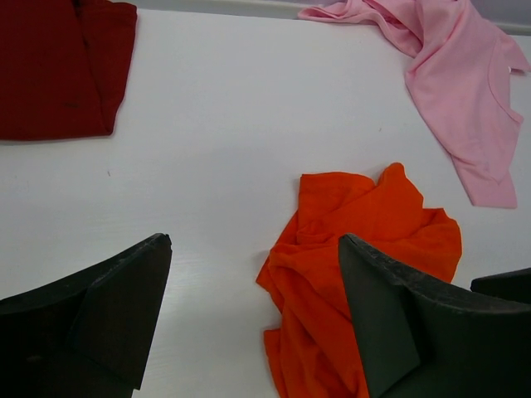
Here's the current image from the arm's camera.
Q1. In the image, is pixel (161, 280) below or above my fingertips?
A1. below

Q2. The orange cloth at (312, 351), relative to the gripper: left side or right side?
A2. right

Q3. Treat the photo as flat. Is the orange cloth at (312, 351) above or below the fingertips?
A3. below

